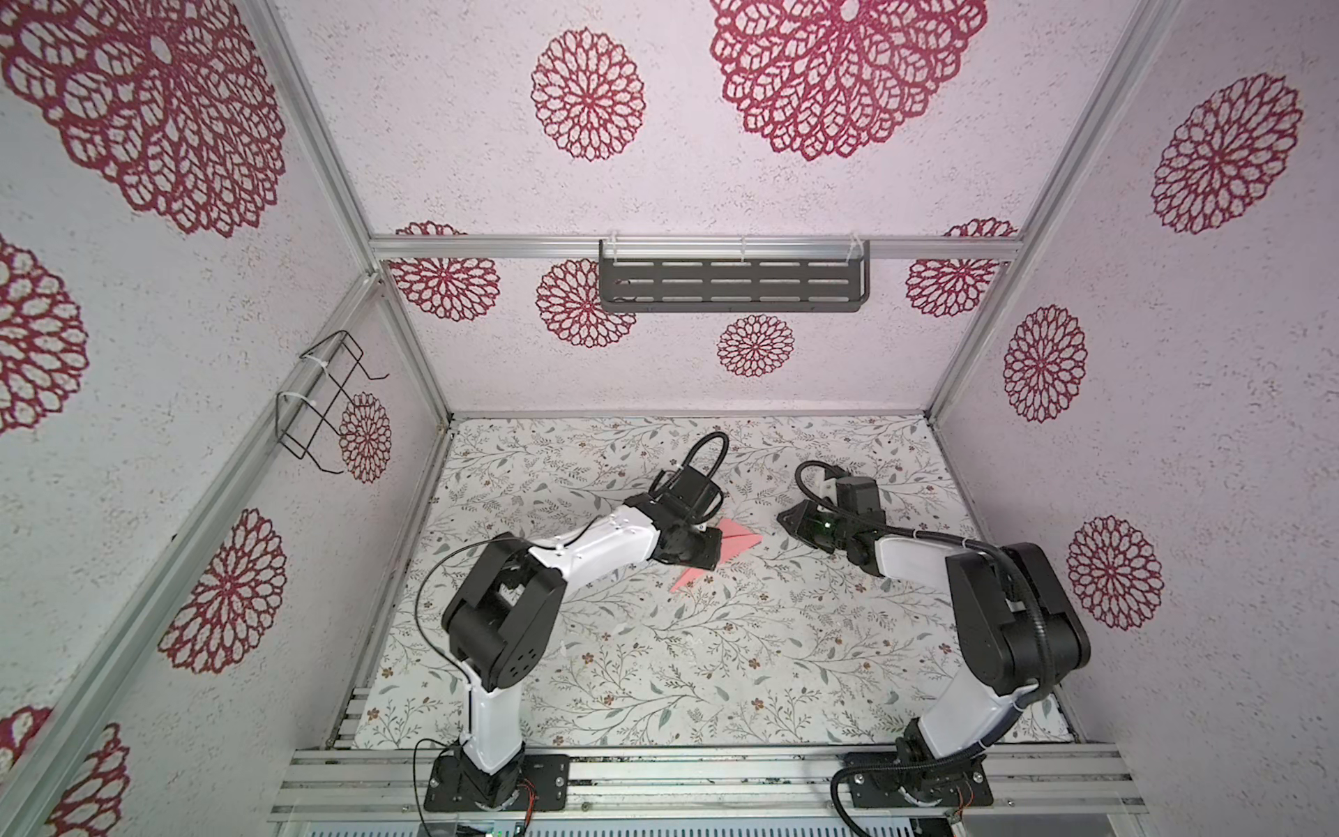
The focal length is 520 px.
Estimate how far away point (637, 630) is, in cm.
90.7
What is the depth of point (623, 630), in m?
0.91
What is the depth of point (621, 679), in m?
0.85
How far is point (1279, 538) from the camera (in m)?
0.58
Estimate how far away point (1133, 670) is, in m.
0.76
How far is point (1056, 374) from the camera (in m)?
0.91
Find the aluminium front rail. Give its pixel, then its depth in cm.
(341, 784), 76.6 cm
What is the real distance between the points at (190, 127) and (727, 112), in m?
0.69
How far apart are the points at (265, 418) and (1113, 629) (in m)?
1.28
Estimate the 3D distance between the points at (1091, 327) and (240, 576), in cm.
130.8
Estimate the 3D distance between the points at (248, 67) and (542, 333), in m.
0.57
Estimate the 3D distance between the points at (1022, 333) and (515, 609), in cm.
103.9
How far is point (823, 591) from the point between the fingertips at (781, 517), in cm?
15.3
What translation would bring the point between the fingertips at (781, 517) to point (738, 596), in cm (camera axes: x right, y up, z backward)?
-8.8, -13.9, 4.2
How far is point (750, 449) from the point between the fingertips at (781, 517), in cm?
23.7
